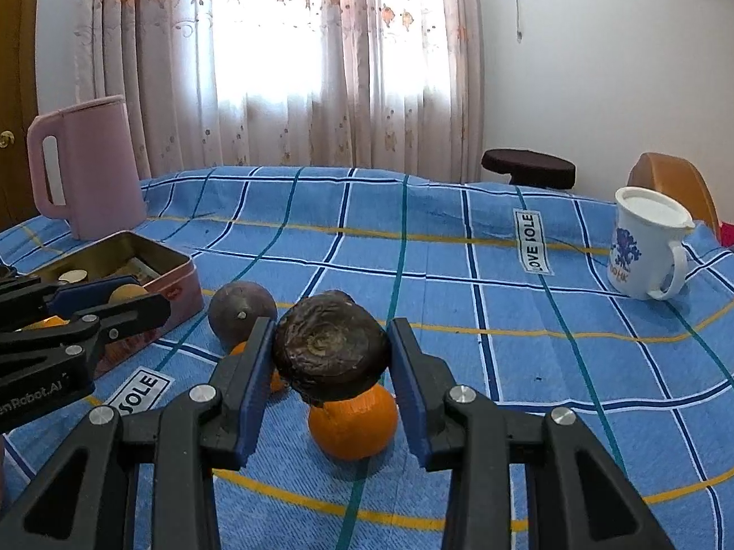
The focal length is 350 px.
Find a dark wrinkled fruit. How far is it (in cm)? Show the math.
Position in the image: (329, 349)
Edges: (289, 309), (368, 388)
Apparent span = √((368 − 289)² + (388 − 309)²) = 112 px
Physical span ≈ 3.6 cm
Distance = focal length × physical span / apparent span = 350 × 3.6 / 112 = 11.2 cm
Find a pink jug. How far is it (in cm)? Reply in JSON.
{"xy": [99, 181], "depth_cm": 43.9}
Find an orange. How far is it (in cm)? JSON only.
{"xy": [354, 428], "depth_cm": 14.9}
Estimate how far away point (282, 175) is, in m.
0.499
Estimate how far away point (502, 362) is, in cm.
21.1
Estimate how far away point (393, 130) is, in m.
1.751
